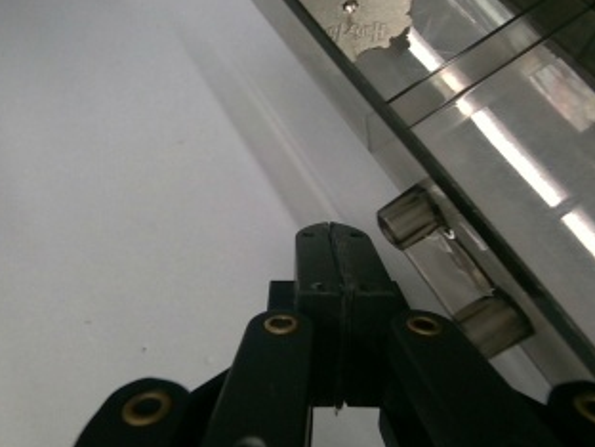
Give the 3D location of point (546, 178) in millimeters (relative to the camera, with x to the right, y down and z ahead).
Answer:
(76, -14, 128)

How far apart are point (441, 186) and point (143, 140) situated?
0.119m

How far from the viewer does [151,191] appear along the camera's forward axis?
14.6 centimetres

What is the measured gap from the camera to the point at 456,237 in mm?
80

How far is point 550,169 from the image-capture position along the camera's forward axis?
0.128m

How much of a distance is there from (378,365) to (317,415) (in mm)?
43

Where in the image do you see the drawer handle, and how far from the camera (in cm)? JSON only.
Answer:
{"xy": [451, 272], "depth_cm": 8.0}

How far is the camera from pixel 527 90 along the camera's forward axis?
138 millimetres

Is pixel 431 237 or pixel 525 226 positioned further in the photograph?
pixel 525 226

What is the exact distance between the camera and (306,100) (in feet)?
0.490

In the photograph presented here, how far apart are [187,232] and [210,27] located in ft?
0.287

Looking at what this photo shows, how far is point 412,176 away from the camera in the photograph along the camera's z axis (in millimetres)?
84

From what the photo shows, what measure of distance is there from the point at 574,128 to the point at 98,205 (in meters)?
0.162

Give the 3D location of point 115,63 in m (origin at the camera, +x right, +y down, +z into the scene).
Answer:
(-0.076, -0.066, 0.169)

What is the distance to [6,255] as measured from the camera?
0.147m

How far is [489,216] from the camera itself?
0.126m

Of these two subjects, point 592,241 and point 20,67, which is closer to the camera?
point 592,241

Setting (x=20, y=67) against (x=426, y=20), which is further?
(x=20, y=67)
